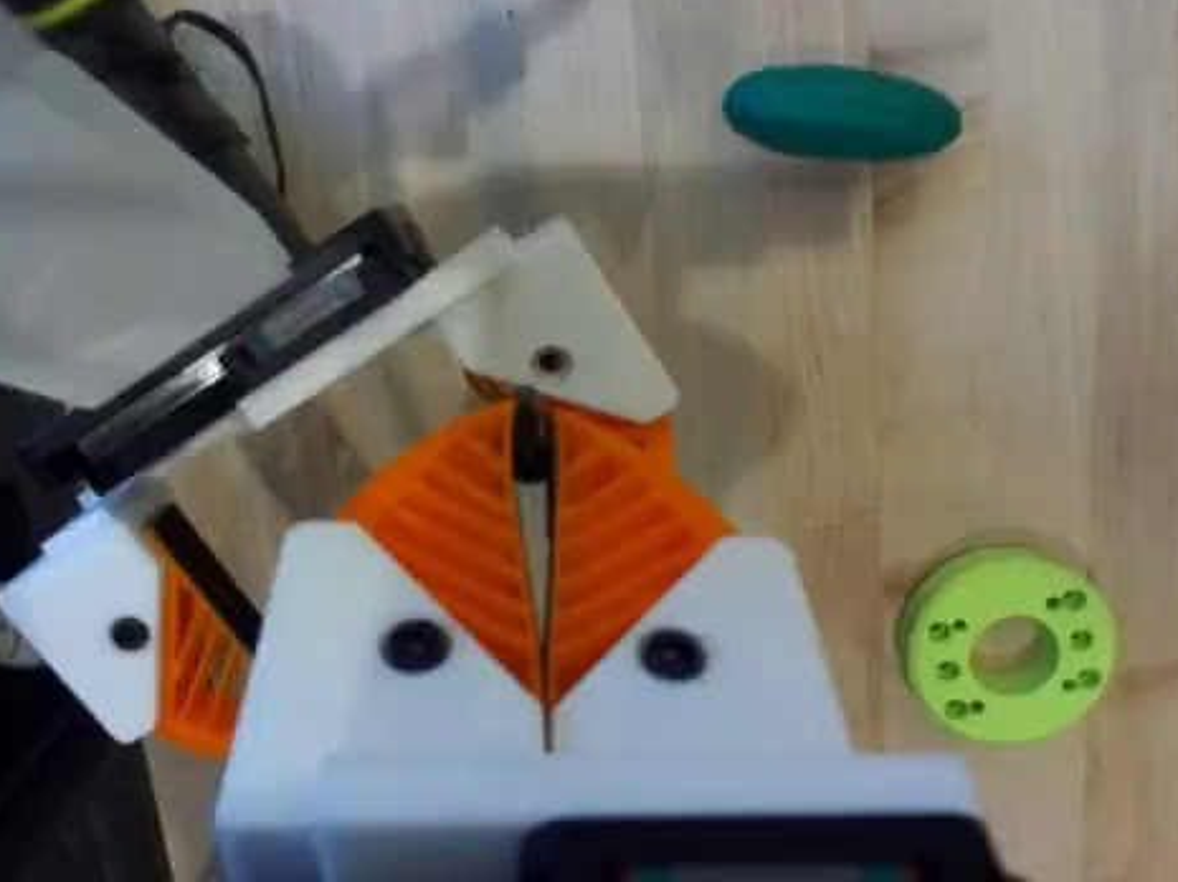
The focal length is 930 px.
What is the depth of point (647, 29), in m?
0.372
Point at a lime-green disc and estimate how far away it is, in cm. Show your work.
Pixel: (1012, 700)
Opposite edges: (900, 645), (1115, 645)
Size in the image = 1115 - 900 = 215 px
Actual size: about 9.1 cm
Depth = focal length * actual size / size in the image = 930 * 9.1 / 215 = 39.4 cm
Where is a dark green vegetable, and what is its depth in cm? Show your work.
Pixel: (814, 110)
Opposite edges: (725, 112), (958, 112)
Size in the image = 958 - 725 = 233 px
Actual size: about 8.8 cm
Depth = focal length * actual size / size in the image = 930 * 8.8 / 233 = 35.1 cm
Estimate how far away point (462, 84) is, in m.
0.380
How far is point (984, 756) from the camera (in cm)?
43.7
